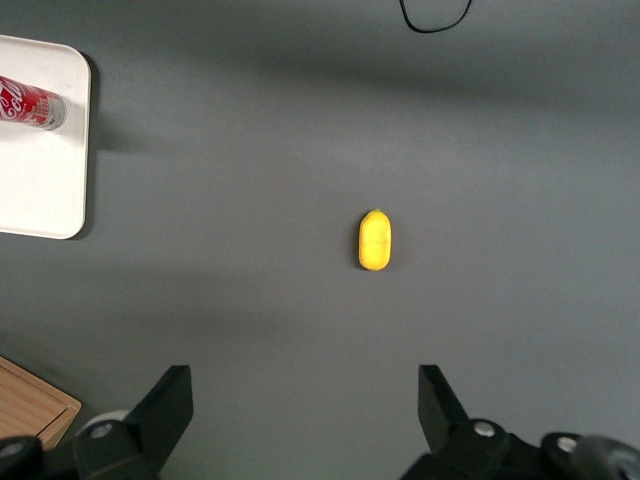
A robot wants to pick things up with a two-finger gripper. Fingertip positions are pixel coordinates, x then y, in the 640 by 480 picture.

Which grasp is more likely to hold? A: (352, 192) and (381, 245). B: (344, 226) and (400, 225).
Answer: B

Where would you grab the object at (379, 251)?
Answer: [[350, 238], [393, 238]]

